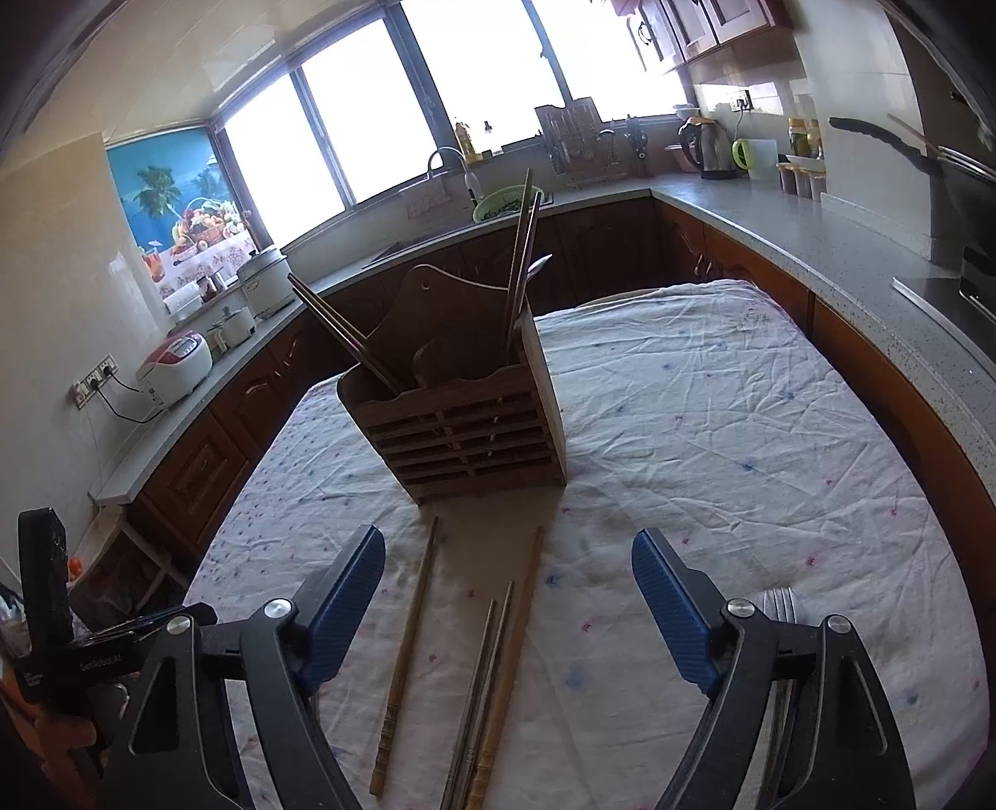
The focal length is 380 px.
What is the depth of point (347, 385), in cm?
27.6
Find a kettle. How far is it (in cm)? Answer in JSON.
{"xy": [703, 141], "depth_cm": 93.1}
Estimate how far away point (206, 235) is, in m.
1.47
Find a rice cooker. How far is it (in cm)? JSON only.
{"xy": [264, 282], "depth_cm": 142.3}
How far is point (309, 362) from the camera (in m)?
1.42
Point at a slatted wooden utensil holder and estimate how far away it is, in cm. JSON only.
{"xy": [489, 434], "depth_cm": 28.5}
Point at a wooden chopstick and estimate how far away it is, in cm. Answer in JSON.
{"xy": [396, 693], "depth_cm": 20.5}
